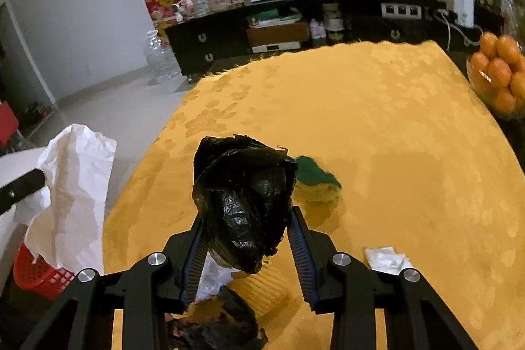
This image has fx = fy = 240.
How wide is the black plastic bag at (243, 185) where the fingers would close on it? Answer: 4.3 cm.
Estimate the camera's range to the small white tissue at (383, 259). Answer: 16.7 cm.
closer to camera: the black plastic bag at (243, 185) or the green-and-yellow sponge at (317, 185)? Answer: The black plastic bag.
